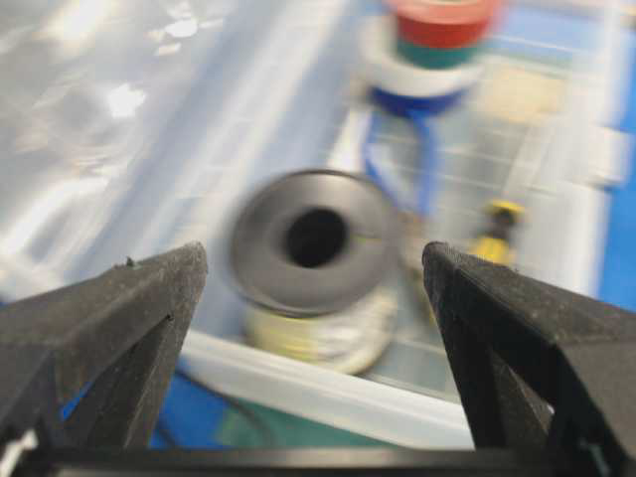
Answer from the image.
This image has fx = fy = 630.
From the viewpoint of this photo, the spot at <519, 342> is 10.5 cm away.
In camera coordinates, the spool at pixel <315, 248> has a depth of 30.4 cm.
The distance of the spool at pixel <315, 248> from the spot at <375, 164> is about 13.6 cm.
